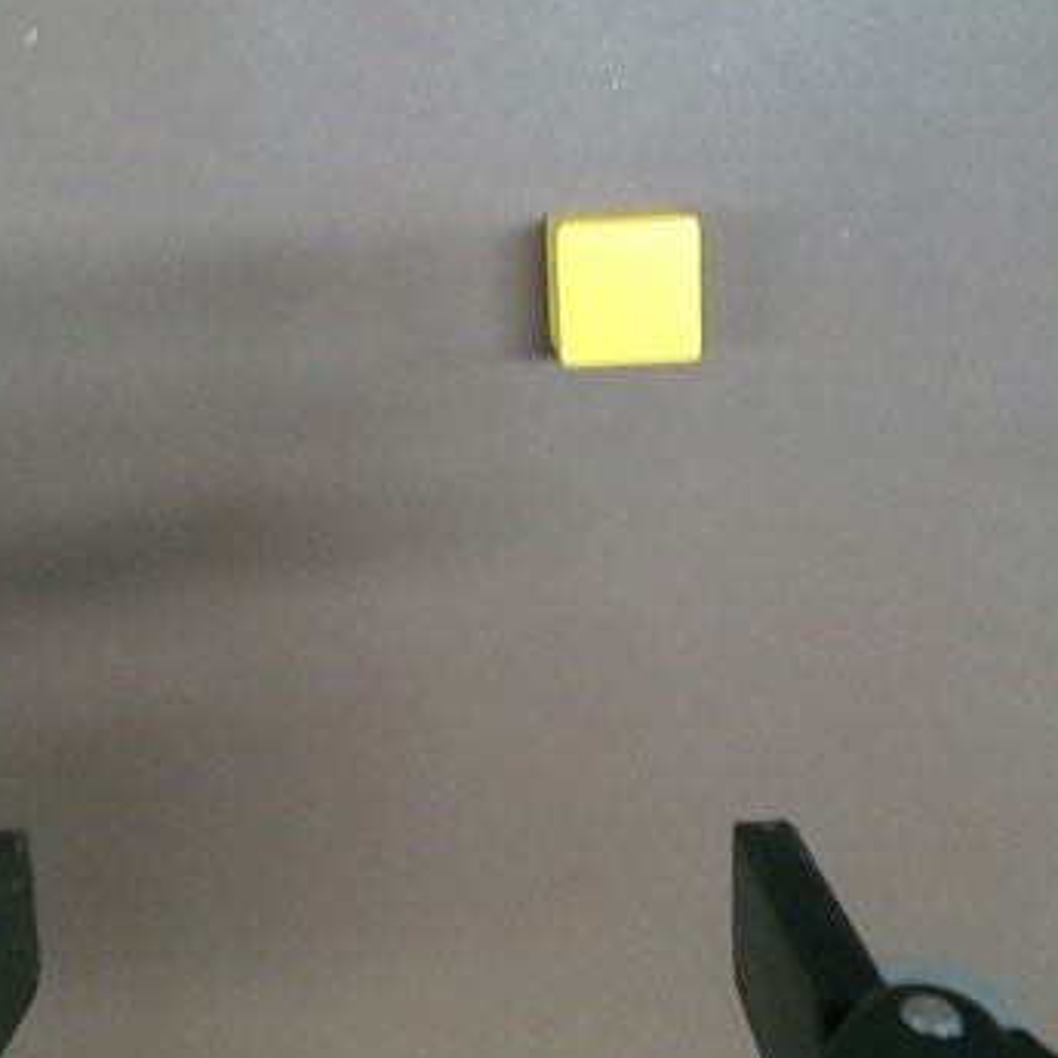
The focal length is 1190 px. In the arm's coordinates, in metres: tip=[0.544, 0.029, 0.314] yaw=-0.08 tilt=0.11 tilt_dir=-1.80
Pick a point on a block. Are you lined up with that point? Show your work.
Block: pixel (622, 269)
Where the gripper would land: (440, 387)
Error right in the image ≈ 0.065 m
Error up in the image ≈ 0.049 m
Image right, in the arm's axes = (cos(yaw), sin(yaw)) = (cos(-0.08), sin(-0.08)) = (0.997, -0.080)
Image up, in the arm's axes = (-sin(yaw), cos(yaw)) = (0.080, 0.997)
Move = error right × image right + error up × image up = 0.065 × (0.997, -0.080) + 0.049 × (0.080, 0.997) = (0.069, 0.044) m
New position = tip + move = (0.544, 0.029) + (0.069, 0.044) = (0.613, 0.073) m
Distance to move = √(0.069² + 0.044²) = 0.082 m
Lined up (within 0.02 m)? 0.082 ≥ 0.02, so no
